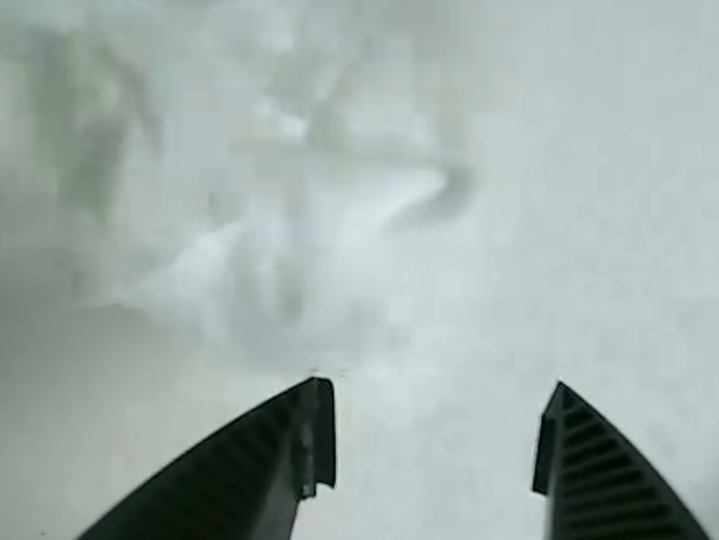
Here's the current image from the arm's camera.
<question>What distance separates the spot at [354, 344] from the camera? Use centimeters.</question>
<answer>18.9 cm.</answer>
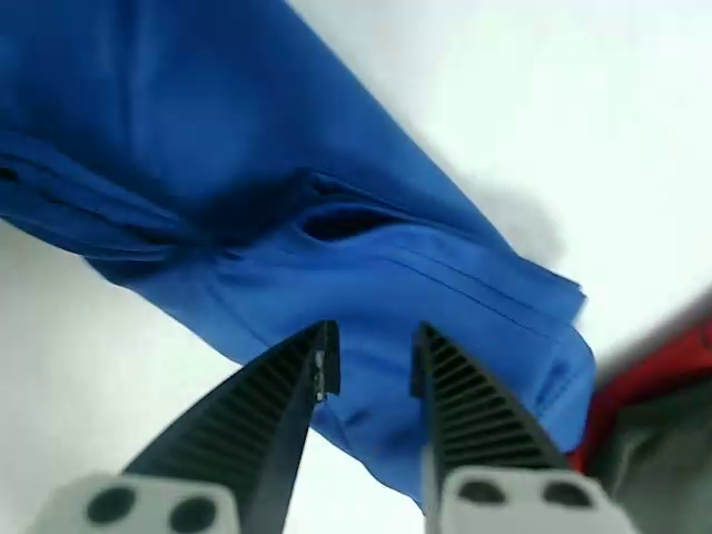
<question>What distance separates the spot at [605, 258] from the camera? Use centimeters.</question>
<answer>19.1 cm.</answer>
